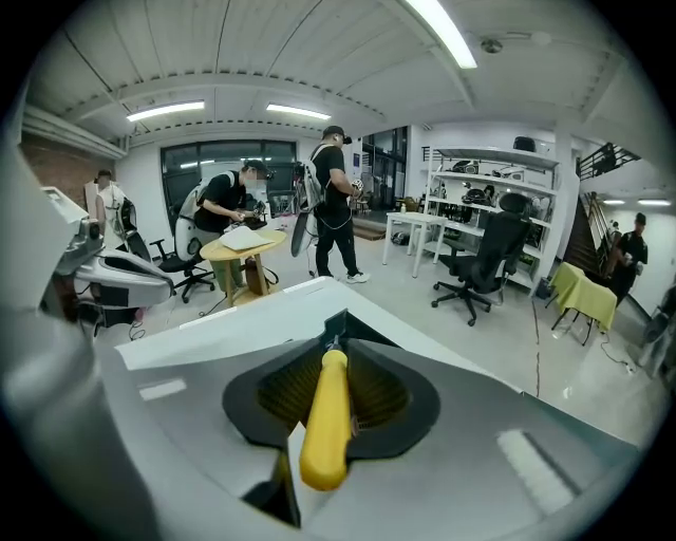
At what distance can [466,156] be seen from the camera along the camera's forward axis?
76.45 inches

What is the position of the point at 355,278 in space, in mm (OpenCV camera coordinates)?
(232, 169, 1920)

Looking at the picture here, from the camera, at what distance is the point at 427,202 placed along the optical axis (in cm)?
234.1

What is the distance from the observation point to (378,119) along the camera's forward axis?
289.1 centimetres

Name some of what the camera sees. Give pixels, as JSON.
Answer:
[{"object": "screwdriver", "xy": [324, 427]}]

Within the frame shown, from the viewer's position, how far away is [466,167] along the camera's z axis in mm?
1755

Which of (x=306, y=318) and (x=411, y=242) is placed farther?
(x=411, y=242)

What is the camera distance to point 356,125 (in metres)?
3.380

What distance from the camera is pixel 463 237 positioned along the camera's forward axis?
272.0cm

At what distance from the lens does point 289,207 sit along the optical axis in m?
4.645

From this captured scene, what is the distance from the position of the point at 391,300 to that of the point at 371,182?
5.328 metres

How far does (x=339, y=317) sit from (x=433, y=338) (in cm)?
130.2

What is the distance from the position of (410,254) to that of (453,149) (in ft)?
6.188

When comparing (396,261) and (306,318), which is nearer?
(306,318)

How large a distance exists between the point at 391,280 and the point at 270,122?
454.3cm

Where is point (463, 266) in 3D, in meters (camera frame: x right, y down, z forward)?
(1.110, 0.020, 1.182)

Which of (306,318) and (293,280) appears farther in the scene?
(293,280)

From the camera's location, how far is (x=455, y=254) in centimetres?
123.1
